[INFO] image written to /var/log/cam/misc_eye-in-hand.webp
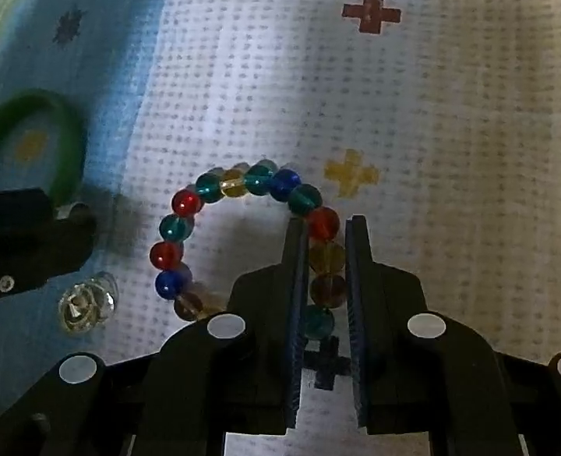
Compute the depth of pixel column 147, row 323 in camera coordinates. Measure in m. Approx. 0.153 m
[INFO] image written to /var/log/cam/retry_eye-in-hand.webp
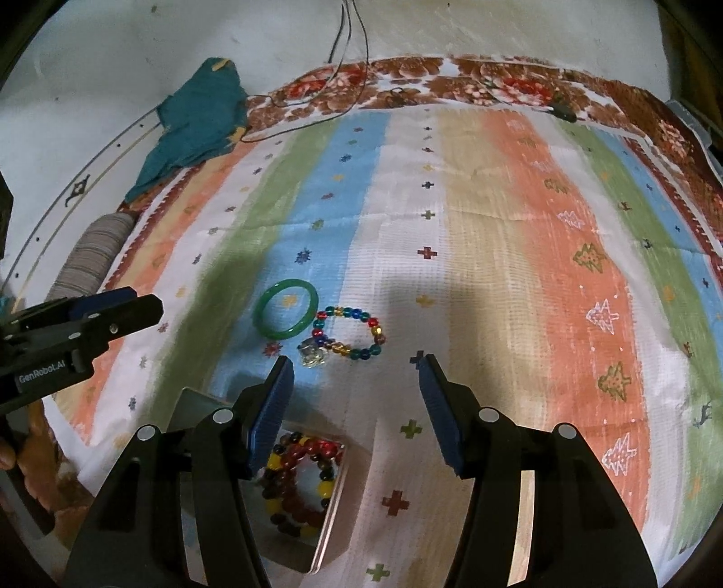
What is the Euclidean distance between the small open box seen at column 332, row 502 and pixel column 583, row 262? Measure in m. Approx. 0.327 m
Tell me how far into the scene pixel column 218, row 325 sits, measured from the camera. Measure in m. Approx. 0.288 m
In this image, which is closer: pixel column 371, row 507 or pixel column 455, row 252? Pixel column 371, row 507
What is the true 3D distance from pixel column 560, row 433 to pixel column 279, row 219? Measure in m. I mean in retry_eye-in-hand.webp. Approx. 0.395 m
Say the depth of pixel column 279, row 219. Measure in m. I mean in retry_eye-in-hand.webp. Approx. 0.378 m
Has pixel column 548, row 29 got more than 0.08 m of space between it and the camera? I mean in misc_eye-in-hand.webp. Yes
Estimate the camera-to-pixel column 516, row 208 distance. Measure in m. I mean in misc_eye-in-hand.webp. Approx. 0.126 m
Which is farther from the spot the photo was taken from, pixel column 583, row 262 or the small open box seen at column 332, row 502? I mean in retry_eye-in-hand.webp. Pixel column 583, row 262
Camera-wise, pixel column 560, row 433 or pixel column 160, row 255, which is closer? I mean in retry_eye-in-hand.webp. Pixel column 560, row 433
